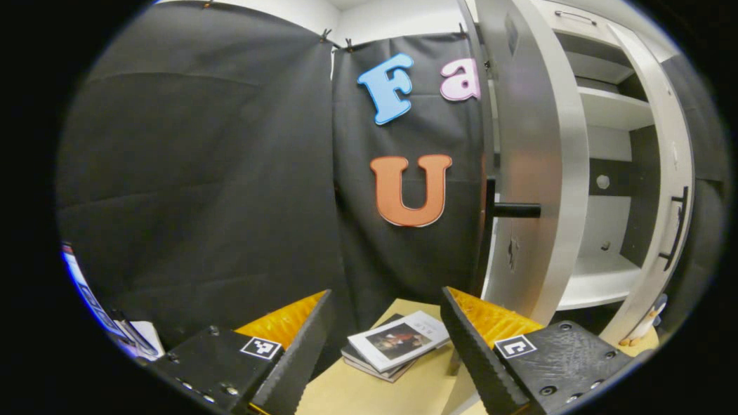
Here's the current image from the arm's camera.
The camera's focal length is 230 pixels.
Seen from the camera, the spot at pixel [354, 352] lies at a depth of 0.534 m.
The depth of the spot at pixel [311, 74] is 0.771 m.
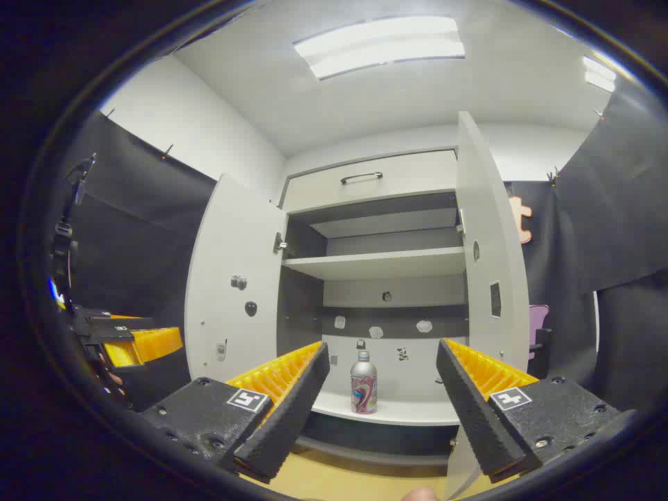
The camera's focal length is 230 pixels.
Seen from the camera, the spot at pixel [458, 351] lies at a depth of 0.111 m.
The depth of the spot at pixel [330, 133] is 2.253 m.
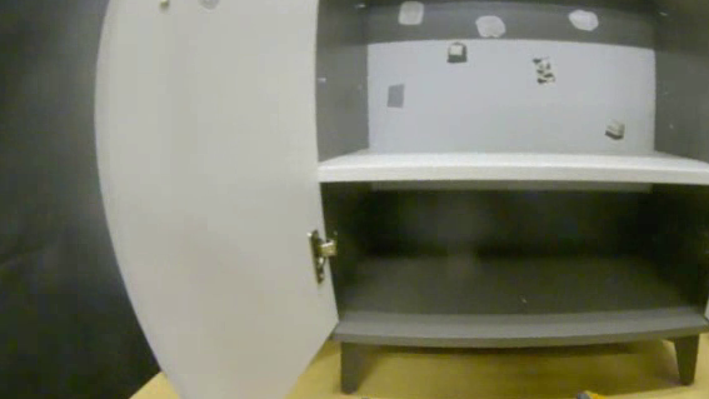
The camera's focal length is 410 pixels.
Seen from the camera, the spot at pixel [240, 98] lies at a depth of 0.278 m.
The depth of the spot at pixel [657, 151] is 0.495 m.
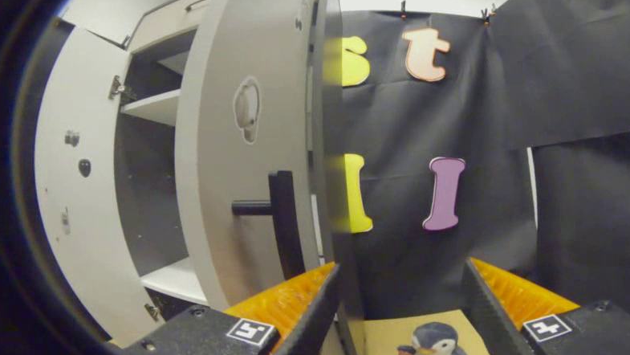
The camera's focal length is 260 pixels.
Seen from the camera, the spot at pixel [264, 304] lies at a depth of 0.108 m.
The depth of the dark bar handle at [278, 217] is 0.142 m.
